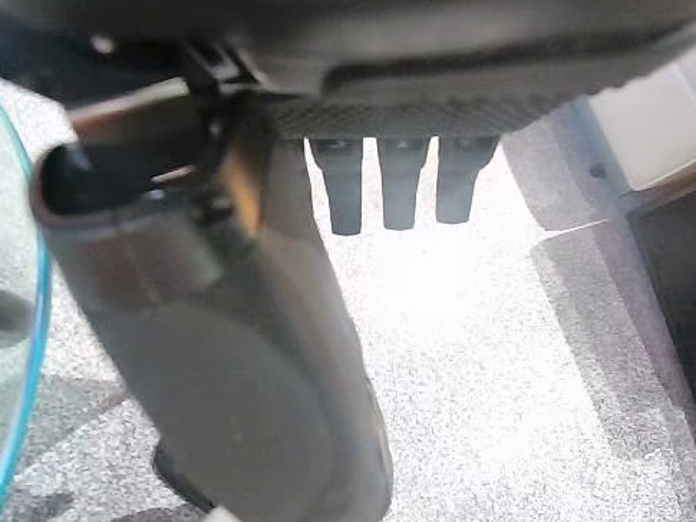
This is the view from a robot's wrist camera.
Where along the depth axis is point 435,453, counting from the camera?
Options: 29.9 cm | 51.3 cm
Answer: 51.3 cm
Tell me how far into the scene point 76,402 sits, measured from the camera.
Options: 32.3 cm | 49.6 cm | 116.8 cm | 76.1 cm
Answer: 49.6 cm
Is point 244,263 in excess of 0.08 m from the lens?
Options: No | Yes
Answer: No
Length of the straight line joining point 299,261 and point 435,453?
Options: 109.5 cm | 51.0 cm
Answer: 51.0 cm
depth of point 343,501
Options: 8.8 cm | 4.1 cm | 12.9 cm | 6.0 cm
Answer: 8.8 cm
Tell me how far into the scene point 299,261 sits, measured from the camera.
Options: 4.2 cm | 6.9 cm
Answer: 6.9 cm
